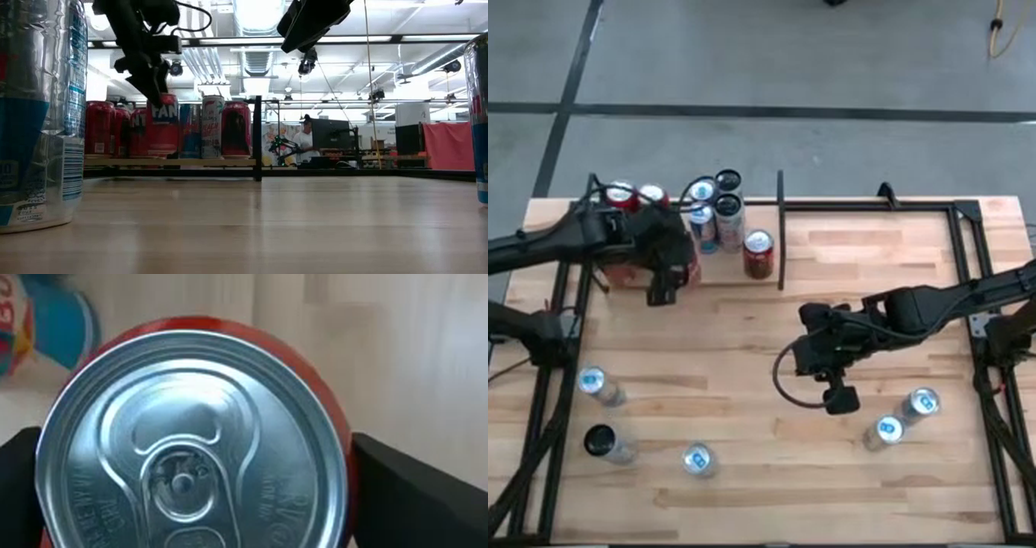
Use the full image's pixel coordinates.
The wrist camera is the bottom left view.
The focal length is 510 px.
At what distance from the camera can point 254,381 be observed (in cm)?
8.9

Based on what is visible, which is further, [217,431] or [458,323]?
[458,323]

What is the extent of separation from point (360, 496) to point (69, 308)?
14.3 centimetres

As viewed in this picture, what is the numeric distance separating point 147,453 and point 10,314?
0.094 m

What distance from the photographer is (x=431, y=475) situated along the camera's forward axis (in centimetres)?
9.1

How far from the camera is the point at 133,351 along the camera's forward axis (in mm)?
87

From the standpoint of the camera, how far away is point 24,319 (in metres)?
0.159

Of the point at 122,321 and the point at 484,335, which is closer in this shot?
the point at 122,321

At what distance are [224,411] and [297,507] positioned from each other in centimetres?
2.0

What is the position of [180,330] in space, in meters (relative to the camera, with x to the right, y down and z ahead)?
(-0.011, -0.014, 0.088)

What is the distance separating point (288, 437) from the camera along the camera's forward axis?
0.090 meters

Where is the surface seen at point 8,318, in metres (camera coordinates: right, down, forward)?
(-0.075, -0.029, 0.151)

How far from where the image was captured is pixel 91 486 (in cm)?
8.8

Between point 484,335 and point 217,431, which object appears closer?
point 217,431

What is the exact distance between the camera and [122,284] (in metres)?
0.226

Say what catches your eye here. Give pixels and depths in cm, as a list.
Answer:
- can (190, 489): 8.9 cm

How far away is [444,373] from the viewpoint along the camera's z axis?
0.825 feet

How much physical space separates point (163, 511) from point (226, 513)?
11 millimetres
